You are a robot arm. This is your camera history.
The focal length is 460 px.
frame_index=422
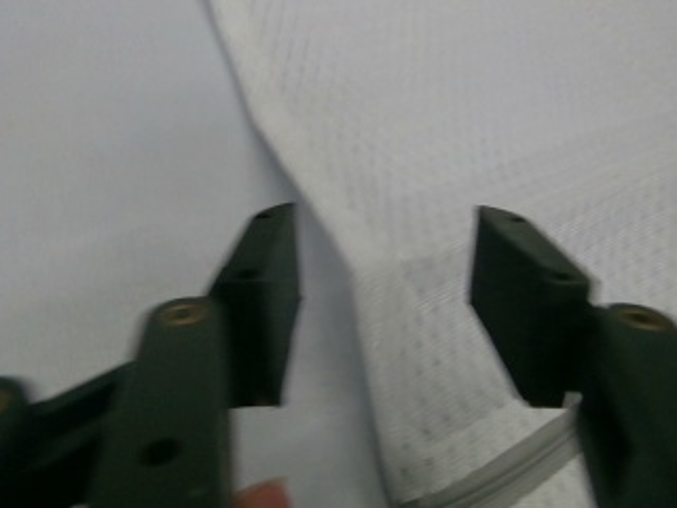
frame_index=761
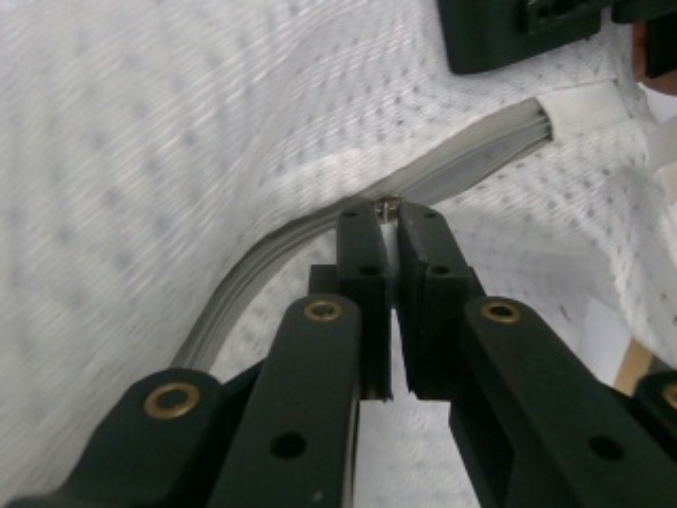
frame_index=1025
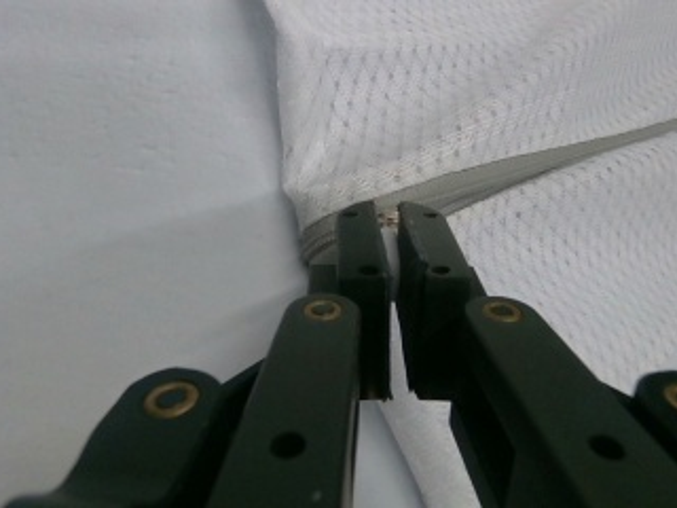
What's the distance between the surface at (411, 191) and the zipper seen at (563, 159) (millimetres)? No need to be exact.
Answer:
They're about 80 mm apart.
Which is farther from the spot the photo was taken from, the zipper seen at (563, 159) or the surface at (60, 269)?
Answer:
The zipper seen at (563, 159).
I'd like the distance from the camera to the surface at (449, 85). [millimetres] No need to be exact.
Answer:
It's 155 mm away.
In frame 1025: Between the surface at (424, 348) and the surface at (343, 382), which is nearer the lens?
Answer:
The surface at (343, 382) sits closer.
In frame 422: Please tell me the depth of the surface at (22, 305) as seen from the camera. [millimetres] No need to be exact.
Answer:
Roughly 121 mm.
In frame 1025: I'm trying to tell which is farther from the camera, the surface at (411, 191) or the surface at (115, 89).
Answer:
That's the surface at (411, 191).
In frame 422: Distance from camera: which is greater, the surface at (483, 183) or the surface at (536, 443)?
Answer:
The surface at (483, 183), it's more distant.
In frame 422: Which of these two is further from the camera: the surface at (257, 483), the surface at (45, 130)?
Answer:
The surface at (45, 130) is deeper.
